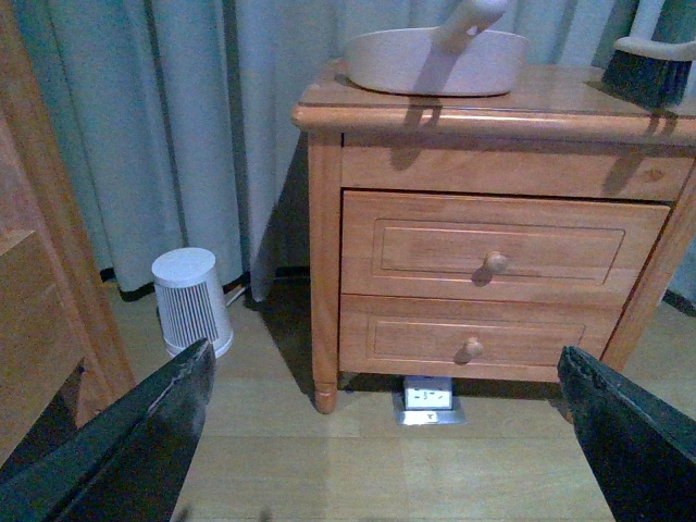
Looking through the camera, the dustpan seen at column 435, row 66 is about 44.0 cm away.
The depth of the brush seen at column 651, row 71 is 47.6 cm.
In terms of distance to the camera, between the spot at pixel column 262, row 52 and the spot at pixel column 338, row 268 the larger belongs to the spot at pixel column 262, row 52.
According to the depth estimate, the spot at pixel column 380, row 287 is 54.8 cm from the camera.
